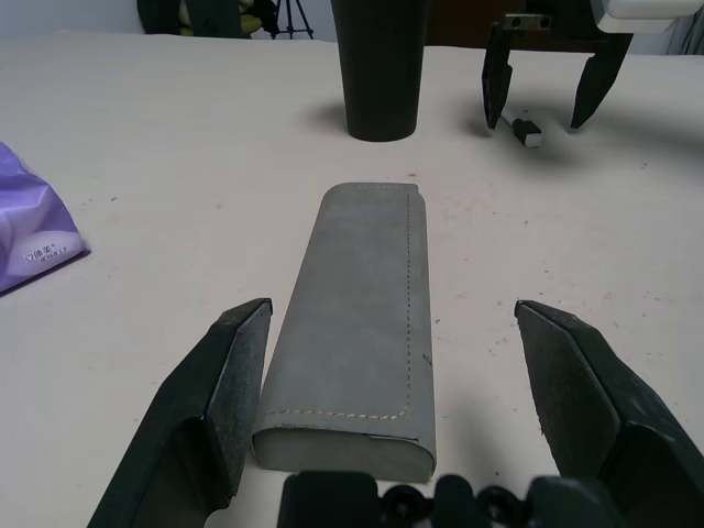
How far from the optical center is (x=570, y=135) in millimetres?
350

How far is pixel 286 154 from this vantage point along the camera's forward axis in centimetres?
34.6

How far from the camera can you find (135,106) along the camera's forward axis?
1.534 ft

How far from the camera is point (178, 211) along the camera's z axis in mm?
281

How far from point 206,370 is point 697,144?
392 mm

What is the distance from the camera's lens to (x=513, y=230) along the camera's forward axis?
24.6 centimetres

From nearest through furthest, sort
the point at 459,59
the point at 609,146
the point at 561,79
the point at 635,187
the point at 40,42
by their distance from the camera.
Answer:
the point at 635,187
the point at 609,146
the point at 561,79
the point at 459,59
the point at 40,42

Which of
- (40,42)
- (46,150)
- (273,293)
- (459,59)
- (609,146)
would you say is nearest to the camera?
(273,293)

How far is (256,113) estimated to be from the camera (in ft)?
1.41

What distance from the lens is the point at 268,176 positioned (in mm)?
316

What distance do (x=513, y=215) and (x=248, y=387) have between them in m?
0.21

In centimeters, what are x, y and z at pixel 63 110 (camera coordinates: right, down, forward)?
(-32.0, -17.5, 46.7)

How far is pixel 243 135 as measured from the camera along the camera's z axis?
0.38 meters

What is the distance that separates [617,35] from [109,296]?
35.3 cm

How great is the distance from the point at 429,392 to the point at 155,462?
0.303 ft

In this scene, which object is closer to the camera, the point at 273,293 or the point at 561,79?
the point at 273,293

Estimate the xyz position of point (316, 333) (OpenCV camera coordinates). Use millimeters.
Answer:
(-14, 24, 157)

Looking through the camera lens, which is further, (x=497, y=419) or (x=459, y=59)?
(x=459, y=59)

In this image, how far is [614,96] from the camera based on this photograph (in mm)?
419

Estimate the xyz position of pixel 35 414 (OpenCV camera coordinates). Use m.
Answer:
(-0.122, 0.056, 0.163)

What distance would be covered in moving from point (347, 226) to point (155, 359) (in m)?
0.10

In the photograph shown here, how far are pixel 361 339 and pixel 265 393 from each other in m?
0.04

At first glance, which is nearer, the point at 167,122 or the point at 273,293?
the point at 273,293
